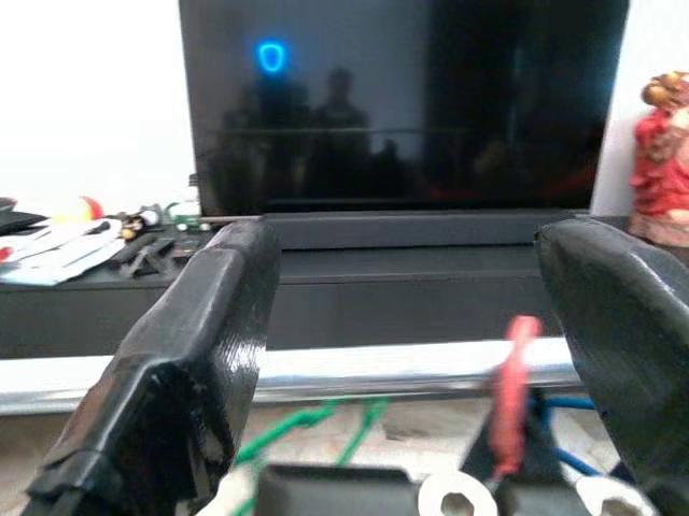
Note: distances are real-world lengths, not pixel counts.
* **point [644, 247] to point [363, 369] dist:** 4.0 inches
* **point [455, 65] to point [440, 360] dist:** 32.1 inches
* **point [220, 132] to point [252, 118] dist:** 3.0 inches
